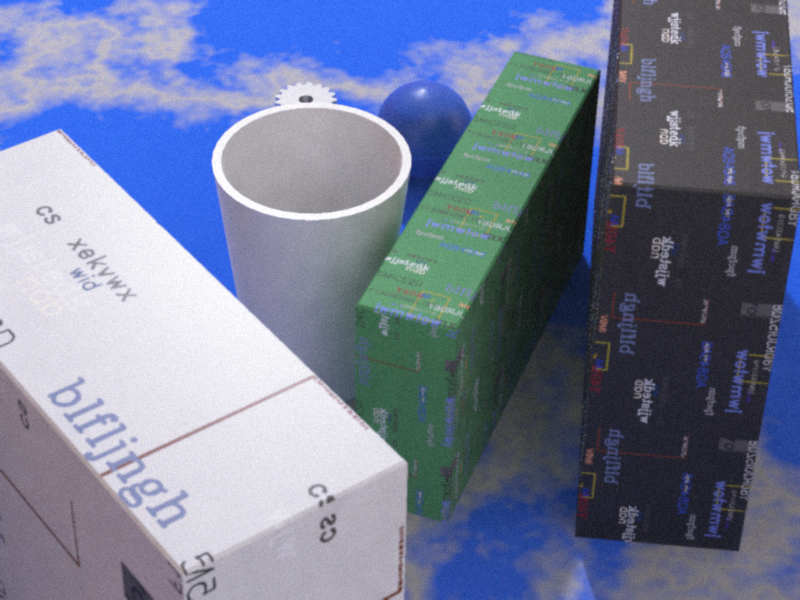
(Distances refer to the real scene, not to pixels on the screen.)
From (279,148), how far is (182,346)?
0.29m

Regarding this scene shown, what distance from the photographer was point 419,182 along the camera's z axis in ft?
2.93

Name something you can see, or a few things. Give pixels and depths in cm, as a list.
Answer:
- box [477, 277]: 69.6 cm
- ball [427, 122]: 86.6 cm

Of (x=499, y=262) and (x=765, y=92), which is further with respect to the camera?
(x=499, y=262)

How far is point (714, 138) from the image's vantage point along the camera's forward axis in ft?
2.12

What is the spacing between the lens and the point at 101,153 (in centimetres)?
90.6

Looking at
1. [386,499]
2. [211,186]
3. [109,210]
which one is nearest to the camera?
[386,499]

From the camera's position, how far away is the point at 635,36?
27.28 inches

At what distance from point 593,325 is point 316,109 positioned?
0.453ft

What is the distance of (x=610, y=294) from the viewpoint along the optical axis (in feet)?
2.15

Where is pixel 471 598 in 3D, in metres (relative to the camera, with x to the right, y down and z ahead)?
(0.025, 0.104, 0.706)

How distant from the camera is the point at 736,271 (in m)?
0.65

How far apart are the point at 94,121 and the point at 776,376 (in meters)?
0.33

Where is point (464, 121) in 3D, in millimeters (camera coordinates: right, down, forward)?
(28, -77, 875)

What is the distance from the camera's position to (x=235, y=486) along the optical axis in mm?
450

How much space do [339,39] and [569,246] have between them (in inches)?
8.40

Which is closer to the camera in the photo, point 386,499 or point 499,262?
point 386,499

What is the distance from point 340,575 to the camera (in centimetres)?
46.5
